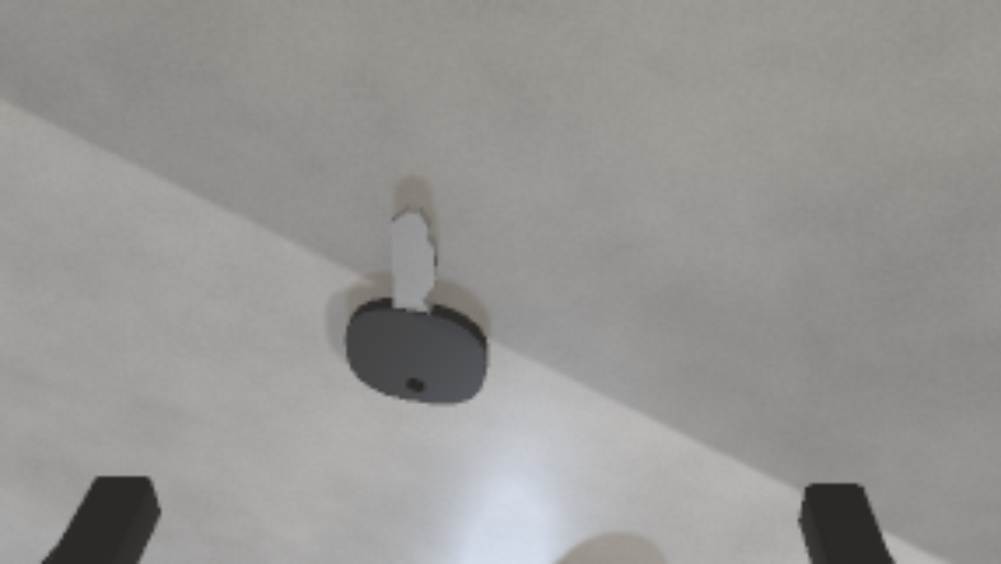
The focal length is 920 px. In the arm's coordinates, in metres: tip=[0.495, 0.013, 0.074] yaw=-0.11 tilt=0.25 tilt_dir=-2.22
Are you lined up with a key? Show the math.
Key: at (414, 331)
Where the gripper would land: (513, 329)
Offset right in the image ~ -0.018 m
Offset up in the image ~ 0.001 m
Image right, in the arm's axes = (cos(yaw), sin(yaw)) = (cos(-0.11), sin(-0.11)) = (0.994, -0.110)
Image up, in the arm's axes = (-sin(yaw), cos(yaw)) = (0.110, 0.994)
Move = offset right * image right + offset up * image up = -0.018 * (0.994, -0.110) + 0.001 * (0.110, 0.994) = (-0.018, 0.003) m
Goal = tip + move = (0.495, 0.013) + (-0.018, 0.003) = (0.477, 0.016) m
Distance to move = sqrt((-0.018)**2 + 0.003**2) = 0.018 m
Lined up (within 0.02 m)? 0.018 < 0.02, so yes
